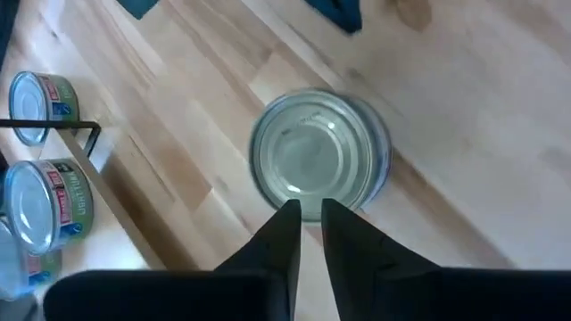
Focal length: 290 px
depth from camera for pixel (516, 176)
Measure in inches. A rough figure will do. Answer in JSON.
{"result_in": 6}

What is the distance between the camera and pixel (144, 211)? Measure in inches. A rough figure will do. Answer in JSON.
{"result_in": 12}

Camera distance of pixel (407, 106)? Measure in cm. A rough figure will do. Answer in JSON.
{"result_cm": 17}

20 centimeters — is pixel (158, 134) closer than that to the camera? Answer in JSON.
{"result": false}

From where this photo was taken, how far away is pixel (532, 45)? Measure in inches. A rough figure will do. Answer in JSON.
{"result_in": 6}

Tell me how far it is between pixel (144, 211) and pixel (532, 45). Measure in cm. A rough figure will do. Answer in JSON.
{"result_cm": 33}

